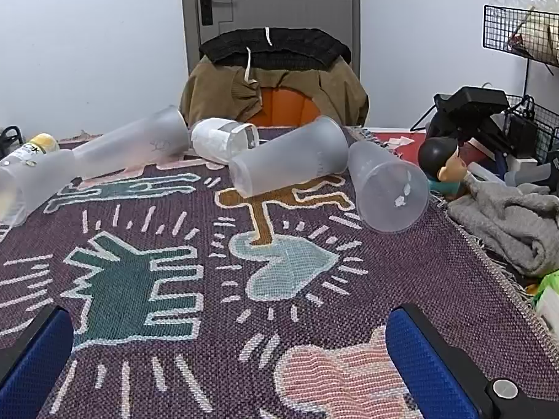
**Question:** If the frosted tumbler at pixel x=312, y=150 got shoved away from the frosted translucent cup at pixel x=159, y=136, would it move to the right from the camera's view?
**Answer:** yes

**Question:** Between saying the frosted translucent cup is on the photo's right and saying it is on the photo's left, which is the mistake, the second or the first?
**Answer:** the first

